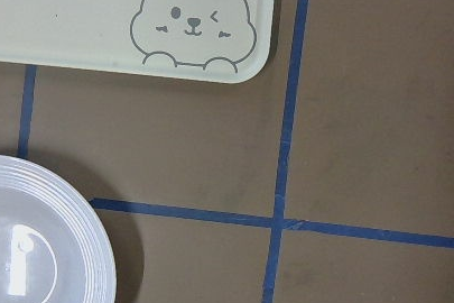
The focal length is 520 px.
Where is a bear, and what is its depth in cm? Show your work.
Location: (192, 19)
Edges: (140, 7), (250, 18)
Span in pixels = √((250 - 140)² + (18 - 7)²) = 111 px
Actual span ≈ 10.2 cm
Distance from the camera = focal length · actual span / span in pixels = 520 · 10.2 / 111 = 47.8 cm
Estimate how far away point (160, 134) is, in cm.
48.9
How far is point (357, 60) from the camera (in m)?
0.48
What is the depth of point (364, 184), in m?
0.49
